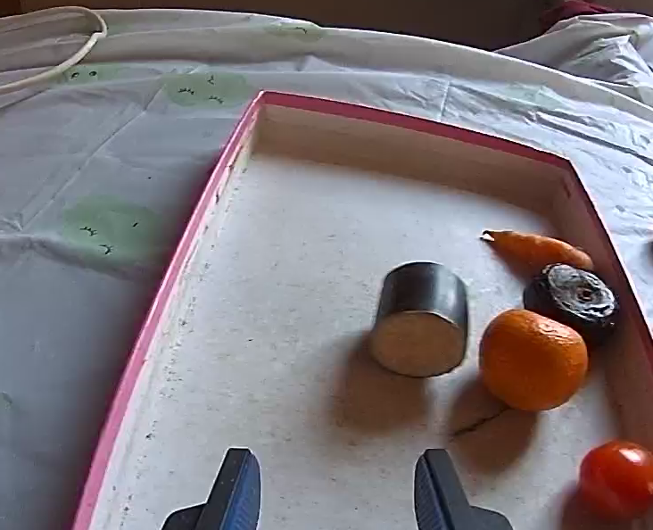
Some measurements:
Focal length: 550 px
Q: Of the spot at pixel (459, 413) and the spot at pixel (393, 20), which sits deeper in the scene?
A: the spot at pixel (393, 20)
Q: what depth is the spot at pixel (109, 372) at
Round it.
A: 19 centimeters
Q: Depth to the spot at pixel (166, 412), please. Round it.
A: 17 centimeters
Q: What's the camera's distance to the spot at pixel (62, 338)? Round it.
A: 19 centimeters
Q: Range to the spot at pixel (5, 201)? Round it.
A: 26 centimeters
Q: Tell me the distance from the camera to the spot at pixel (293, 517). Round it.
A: 15 centimeters
